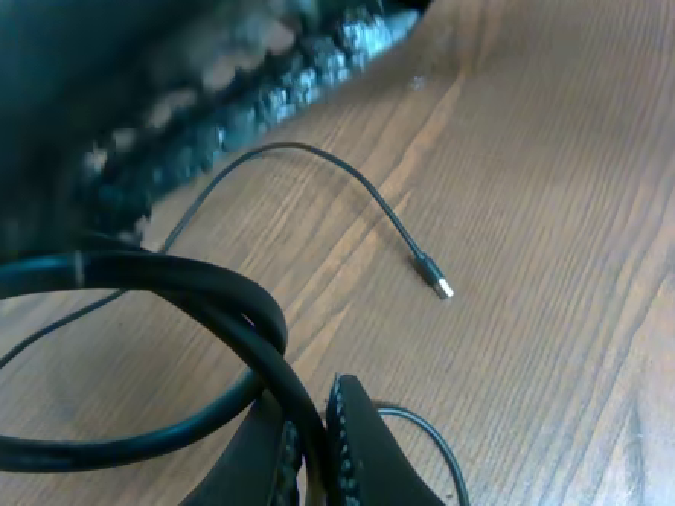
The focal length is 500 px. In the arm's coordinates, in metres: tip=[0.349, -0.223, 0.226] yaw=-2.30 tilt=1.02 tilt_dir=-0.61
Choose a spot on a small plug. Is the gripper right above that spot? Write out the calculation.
Small plug: pixel (430, 272)
Spot straight below the gripper: (383, 494)
Error right in the image ≈ 0.042 m
Error up in the image ≈ 0.139 m
Image right, in the arm's axes = (cos(yaw), sin(yaw)) = (cos(-2.30), sin(-2.30)) = (-0.666, -0.746)
Image up, in the arm's axes = (-sin(yaw), cos(yaw)) = (0.746, -0.666)
Move = error right · image right + error up · image up = 0.042 · (-0.666, -0.746) + 0.139 · (0.746, -0.666) = (0.076, -0.124) m
New position = tip + move = (0.349, -0.223) + (0.076, -0.124) = (0.425, -0.347) m
Length of the move = √(0.076² + (-0.124)²) = 0.145 m
Lined up (within 0.02 m)? 0.145 ≥ 0.02, so no
